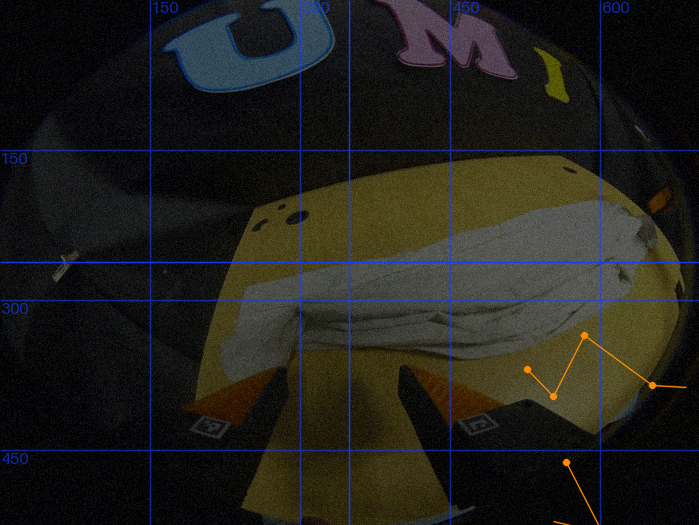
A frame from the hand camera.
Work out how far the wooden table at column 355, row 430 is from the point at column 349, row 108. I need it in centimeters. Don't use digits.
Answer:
Fifty-seven centimetres
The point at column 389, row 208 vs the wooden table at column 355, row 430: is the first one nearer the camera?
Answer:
No
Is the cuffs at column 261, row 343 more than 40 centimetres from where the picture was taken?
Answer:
No
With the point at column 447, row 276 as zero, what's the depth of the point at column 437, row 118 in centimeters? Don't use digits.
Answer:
Fourteen centimetres
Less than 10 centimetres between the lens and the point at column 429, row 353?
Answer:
No
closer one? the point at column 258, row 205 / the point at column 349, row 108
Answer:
The point at column 349, row 108
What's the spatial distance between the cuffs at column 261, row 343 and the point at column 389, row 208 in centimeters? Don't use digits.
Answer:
Thirty-seven centimetres
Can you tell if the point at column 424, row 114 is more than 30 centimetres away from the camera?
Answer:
Yes
